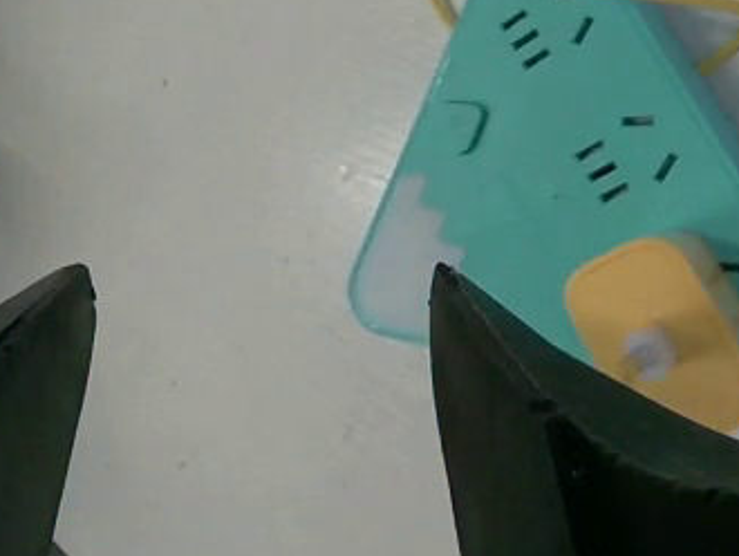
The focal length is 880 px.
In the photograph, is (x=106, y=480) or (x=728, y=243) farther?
(x=106, y=480)

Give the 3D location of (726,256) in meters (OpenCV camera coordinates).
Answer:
(0.086, -0.006, 0.221)

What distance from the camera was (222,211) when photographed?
0.376 metres

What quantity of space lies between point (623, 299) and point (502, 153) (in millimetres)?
68

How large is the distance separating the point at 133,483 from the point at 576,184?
30.2 cm

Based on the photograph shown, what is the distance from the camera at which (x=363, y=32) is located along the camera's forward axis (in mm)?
315

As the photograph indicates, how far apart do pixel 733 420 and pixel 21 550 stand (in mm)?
139

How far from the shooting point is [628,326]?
0.193m

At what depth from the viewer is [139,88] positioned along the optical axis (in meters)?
0.396

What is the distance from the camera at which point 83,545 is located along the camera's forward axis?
1.598 feet

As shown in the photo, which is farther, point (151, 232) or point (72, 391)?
point (151, 232)

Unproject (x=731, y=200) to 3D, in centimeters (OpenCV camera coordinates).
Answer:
(8.6, -1.9, 21.8)

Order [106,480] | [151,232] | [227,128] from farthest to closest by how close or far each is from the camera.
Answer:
[106,480]
[151,232]
[227,128]

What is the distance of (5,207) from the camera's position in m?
0.484

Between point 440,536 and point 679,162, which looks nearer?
point 679,162

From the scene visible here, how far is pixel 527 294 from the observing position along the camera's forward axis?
0.812ft

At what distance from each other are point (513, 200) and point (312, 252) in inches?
4.77

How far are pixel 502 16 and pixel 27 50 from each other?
0.992 ft

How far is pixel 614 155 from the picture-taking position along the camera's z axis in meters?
0.232

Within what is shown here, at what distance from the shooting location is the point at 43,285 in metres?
0.128

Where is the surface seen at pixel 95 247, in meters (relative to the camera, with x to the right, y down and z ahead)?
(-0.139, -0.015, 0.437)

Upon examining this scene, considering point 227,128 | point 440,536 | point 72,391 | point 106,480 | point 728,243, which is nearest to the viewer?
point 72,391

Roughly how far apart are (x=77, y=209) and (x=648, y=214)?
0.305 m
